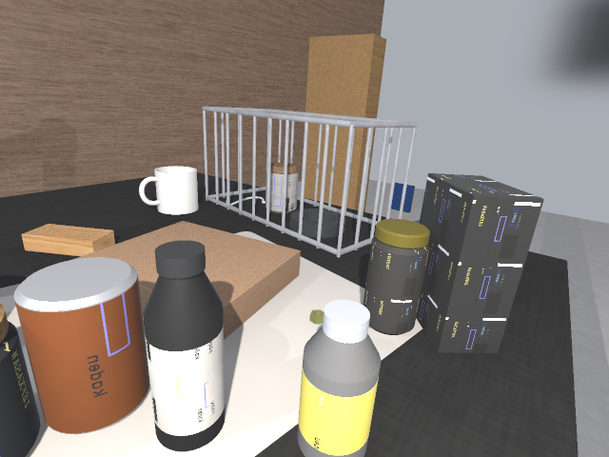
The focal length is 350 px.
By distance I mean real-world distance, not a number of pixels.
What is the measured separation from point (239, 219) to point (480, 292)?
1.636ft

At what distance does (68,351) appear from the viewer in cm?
22.6

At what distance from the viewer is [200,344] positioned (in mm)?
221

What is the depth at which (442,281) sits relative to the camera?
359 millimetres

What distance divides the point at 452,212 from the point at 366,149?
239mm

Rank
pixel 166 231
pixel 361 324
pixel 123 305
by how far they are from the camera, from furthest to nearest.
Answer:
1. pixel 166 231
2. pixel 123 305
3. pixel 361 324

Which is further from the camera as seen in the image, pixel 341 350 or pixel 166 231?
pixel 166 231

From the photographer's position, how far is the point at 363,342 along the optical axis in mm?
222

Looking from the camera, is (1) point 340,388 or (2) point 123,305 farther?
(2) point 123,305

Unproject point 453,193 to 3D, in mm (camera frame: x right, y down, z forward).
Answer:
(146, -34, 342)

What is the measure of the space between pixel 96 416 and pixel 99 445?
0.064 ft

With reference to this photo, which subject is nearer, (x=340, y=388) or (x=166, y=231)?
(x=340, y=388)

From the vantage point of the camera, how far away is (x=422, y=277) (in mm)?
366

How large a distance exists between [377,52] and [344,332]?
110.29 inches

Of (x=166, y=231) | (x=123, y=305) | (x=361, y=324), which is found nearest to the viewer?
(x=361, y=324)

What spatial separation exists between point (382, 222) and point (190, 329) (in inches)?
9.25

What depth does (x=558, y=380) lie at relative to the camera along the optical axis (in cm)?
33.6

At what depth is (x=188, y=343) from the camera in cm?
21.7

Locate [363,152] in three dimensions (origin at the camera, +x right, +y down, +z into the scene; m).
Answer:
(0.471, -0.608, 2.813)

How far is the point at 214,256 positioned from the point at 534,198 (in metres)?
0.358

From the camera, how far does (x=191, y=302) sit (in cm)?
21.6

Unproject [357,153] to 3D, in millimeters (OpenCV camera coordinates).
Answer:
(423, -598, 2799)

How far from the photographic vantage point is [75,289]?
0.758 feet
